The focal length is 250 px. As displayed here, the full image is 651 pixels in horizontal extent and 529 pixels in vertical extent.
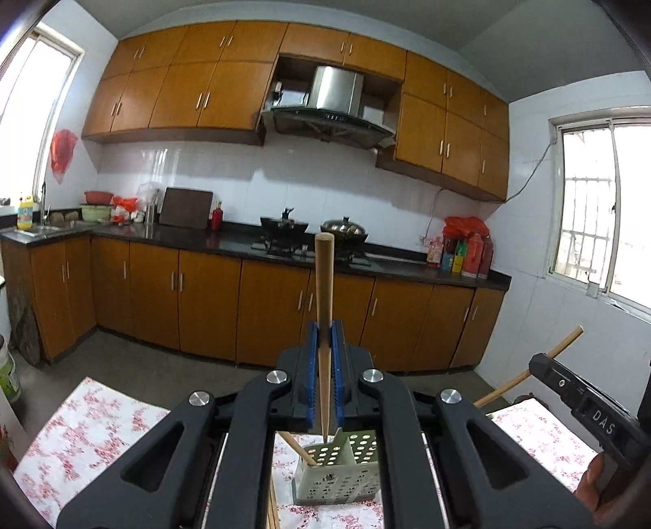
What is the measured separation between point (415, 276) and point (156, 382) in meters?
1.660

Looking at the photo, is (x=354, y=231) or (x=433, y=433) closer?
(x=433, y=433)

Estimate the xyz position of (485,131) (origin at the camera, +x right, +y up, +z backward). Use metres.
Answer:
(1.308, 1.084, -1.526)

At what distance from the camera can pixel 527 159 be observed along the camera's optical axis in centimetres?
140.0

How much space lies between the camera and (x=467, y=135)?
4.968 ft

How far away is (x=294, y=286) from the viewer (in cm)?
136.6

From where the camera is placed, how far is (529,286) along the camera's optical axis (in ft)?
4.513

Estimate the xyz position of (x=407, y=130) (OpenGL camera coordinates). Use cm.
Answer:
(55.6, 90.3, -146.0)

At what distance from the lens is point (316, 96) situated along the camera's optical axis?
4.562ft

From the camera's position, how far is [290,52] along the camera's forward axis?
1233mm

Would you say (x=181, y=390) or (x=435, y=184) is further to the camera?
(x=435, y=184)

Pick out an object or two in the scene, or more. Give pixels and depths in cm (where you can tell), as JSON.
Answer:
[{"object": "pale green perforated utensil holder", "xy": [338, 476], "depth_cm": 21.8}, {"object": "pink floral cloth", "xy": [102, 431]}, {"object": "kitchen counter", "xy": [244, 240]}, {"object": "wooden chopstick", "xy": [324, 285]}]

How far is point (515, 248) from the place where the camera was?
1562mm

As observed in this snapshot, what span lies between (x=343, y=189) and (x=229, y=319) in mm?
1228

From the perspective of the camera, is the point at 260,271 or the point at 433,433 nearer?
the point at 433,433

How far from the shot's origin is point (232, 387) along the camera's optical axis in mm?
1251

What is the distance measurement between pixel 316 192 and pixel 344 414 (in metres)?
1.854

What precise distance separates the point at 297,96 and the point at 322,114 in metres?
0.583
